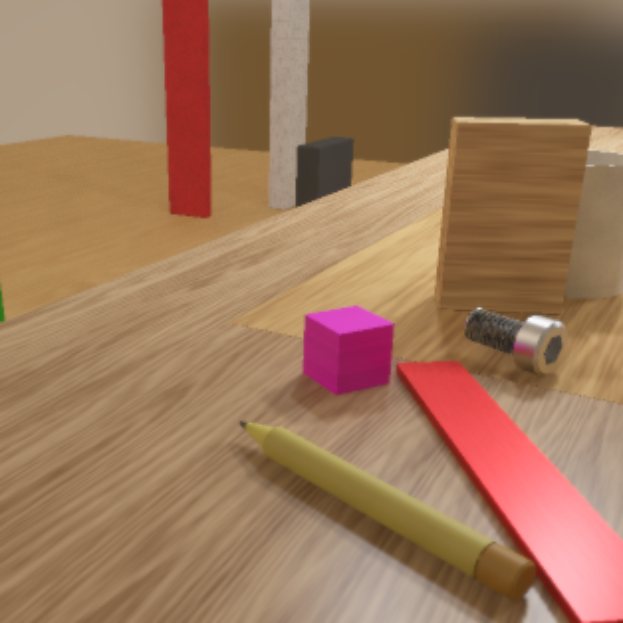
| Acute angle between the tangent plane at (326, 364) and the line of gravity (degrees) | 0 degrees |
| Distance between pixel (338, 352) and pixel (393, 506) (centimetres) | 12.4cm |
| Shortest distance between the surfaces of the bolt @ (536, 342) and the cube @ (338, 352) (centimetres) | 6.4cm |
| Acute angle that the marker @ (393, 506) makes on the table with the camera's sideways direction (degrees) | 47 degrees |
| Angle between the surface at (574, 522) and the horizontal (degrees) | 0 degrees |
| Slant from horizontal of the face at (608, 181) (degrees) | 90 degrees |
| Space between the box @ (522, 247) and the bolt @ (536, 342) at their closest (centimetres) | 6.4cm |
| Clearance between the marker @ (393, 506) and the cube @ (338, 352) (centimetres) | 6.5cm |
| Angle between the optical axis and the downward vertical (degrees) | 71 degrees |
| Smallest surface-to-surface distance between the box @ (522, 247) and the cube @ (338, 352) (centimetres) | 11.6cm |
